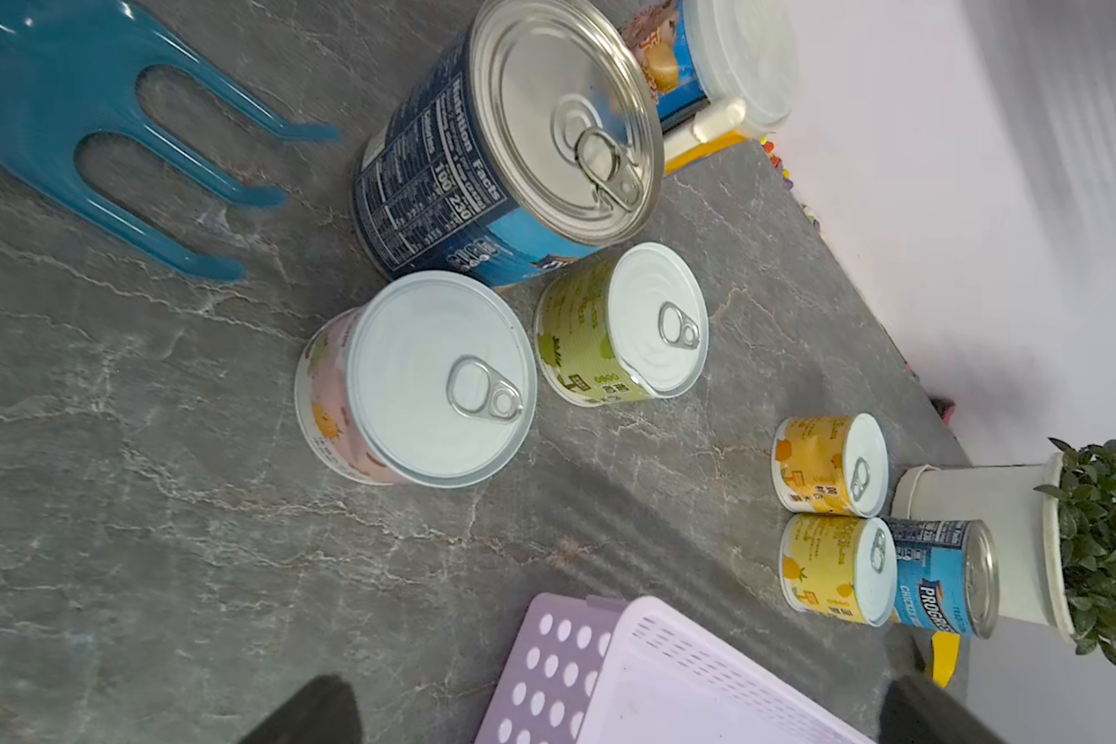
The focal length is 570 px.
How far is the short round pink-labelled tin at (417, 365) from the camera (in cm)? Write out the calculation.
Actual size: about 7.1 cm
Opposite edges: (411, 483), (422, 271)
Size in the image = sqrt((422 - 411)^2 + (483 - 271)^2) = 212 px
Depth = focal length * actual size / size in the image = 570 * 7.1 / 212 = 19.1 cm
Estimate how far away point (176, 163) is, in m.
0.207
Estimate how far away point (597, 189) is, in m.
0.206
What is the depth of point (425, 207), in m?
0.208
